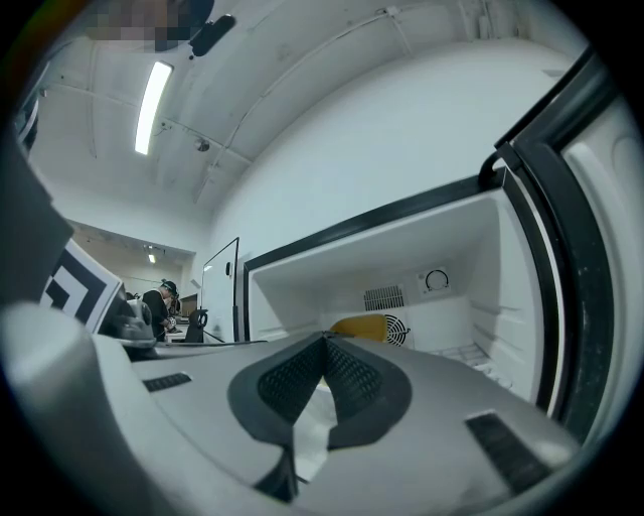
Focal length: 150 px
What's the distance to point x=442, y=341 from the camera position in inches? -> 9.1
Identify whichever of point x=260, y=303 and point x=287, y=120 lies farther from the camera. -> point x=287, y=120
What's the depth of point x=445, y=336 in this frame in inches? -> 9.1
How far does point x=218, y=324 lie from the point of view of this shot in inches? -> 47.4
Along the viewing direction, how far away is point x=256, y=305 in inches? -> 10.3
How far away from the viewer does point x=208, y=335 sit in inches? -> 54.4
